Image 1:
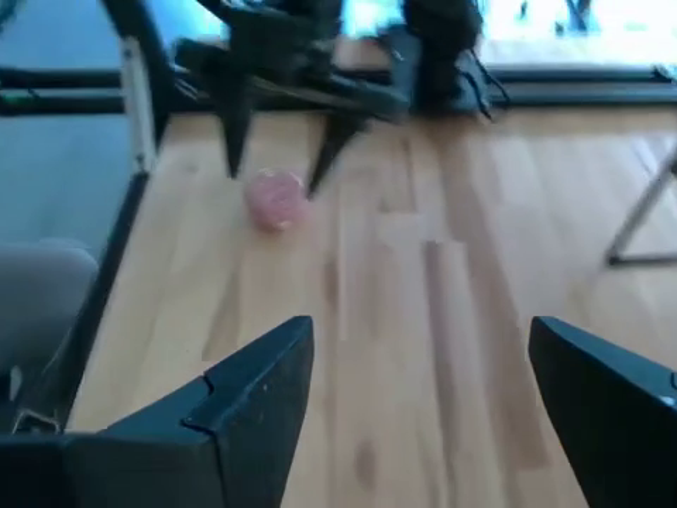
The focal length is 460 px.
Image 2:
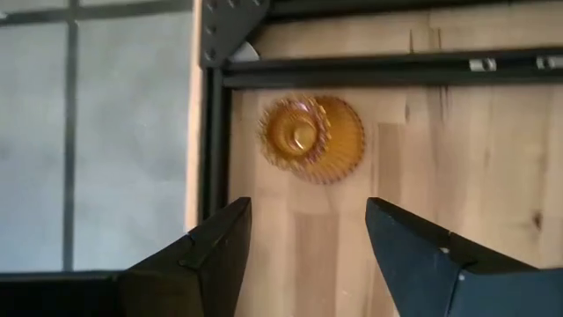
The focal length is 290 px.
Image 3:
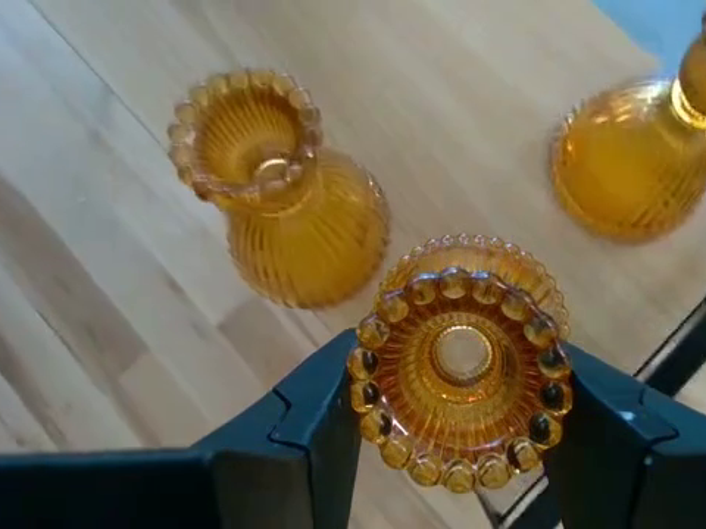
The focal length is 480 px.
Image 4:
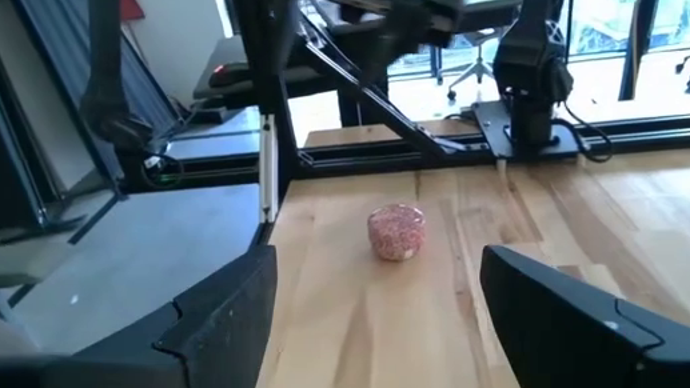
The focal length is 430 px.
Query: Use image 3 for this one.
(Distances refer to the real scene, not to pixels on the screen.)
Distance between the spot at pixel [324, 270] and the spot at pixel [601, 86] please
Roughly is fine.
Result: 15 centimetres.
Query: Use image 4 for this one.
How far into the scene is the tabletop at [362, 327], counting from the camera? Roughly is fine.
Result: 40 centimetres.
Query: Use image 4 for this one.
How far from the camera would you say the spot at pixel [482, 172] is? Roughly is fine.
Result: 61 centimetres.
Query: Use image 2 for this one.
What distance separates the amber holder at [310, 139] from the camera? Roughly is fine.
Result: 16 centimetres.
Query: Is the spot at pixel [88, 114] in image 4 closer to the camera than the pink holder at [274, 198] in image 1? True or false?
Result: False.
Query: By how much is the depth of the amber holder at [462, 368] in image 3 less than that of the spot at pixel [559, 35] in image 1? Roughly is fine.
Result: 60 centimetres.
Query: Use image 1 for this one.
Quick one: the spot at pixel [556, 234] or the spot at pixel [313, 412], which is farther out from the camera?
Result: The spot at pixel [556, 234].
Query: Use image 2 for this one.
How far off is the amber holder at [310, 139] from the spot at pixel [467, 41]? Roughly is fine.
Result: 14 centimetres.
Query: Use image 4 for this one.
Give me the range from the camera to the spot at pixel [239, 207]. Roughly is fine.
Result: 234 centimetres.
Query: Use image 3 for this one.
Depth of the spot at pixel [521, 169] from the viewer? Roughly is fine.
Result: 20 centimetres.
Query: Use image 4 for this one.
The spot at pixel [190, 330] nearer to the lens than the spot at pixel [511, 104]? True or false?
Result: True.
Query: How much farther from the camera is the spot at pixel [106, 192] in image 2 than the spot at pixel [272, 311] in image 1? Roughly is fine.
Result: 88 centimetres.
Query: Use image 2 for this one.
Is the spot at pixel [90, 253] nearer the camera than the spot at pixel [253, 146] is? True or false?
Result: False.
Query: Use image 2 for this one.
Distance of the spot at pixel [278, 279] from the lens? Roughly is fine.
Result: 24 centimetres.
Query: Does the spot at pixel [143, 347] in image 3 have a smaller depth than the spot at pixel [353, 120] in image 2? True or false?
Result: False.
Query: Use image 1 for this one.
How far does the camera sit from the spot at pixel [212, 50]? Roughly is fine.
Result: 36 centimetres.
